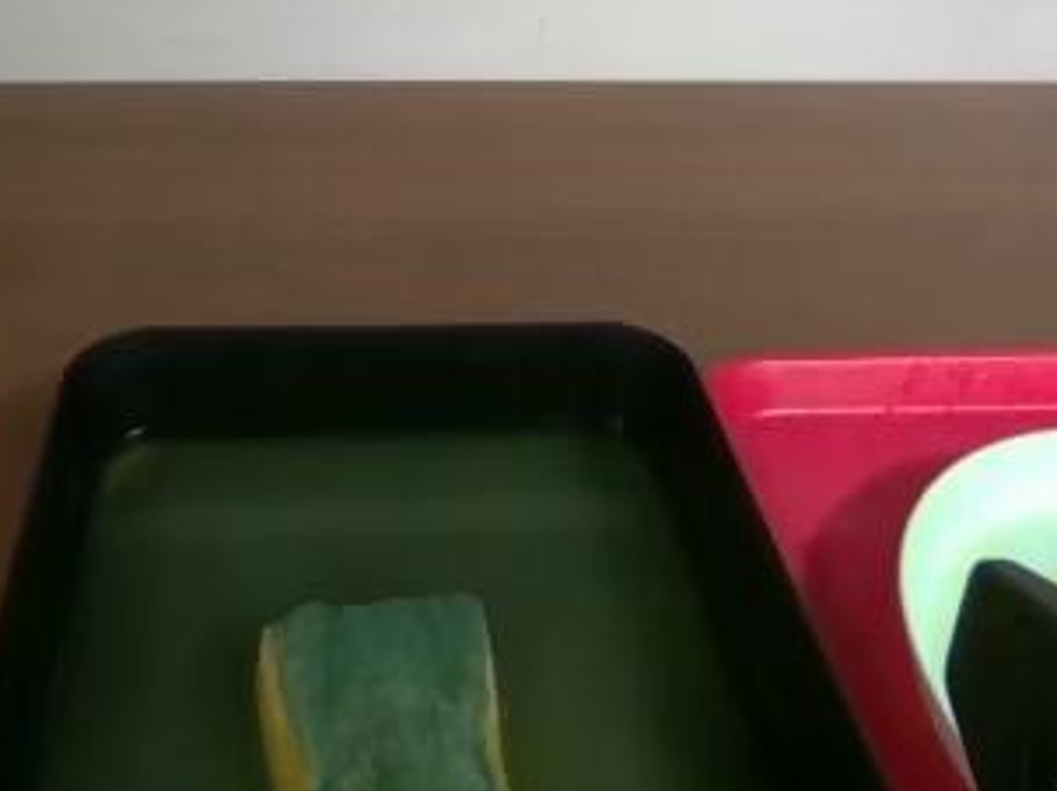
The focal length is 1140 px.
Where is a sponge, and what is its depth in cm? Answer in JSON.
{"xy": [379, 712], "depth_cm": 25.0}
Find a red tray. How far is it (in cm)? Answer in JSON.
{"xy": [845, 425], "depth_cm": 38.4}
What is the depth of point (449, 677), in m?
0.259
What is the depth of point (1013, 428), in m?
0.385
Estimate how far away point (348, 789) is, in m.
0.235
